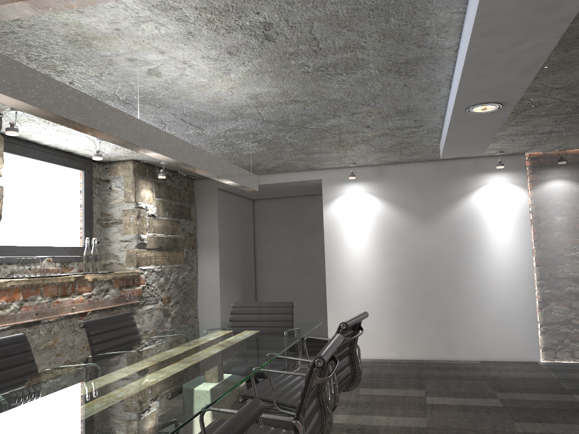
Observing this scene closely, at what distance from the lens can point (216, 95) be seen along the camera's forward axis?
3.04 metres

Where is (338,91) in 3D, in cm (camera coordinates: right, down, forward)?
(30, -76, 306)

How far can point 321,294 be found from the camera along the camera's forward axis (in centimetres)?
707

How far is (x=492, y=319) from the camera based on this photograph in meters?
5.23

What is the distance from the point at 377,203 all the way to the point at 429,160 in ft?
2.37

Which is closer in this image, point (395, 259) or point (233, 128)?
point (233, 128)

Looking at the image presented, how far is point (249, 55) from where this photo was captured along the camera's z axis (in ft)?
8.09

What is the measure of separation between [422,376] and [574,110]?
2.62m

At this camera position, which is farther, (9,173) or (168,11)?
(9,173)

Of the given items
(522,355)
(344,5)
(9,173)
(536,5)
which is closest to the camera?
(536,5)

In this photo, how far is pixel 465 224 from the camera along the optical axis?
5.36 metres

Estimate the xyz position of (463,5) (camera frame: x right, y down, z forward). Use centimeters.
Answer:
(71, -86, 204)

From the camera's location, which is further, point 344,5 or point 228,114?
point 228,114

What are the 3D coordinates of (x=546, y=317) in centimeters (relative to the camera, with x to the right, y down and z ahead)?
(244, 96, 476)

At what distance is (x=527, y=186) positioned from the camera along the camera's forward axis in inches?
206

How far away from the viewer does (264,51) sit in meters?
2.42

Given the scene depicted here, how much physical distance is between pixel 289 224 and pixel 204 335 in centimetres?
437

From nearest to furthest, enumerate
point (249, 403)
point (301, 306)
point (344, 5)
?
point (249, 403) → point (344, 5) → point (301, 306)

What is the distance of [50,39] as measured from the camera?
2.21 meters

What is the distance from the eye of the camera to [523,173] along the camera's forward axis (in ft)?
17.2

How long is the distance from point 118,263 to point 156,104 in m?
2.16

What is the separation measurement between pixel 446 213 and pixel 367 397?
2.29m

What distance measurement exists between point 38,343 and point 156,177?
2.21 metres
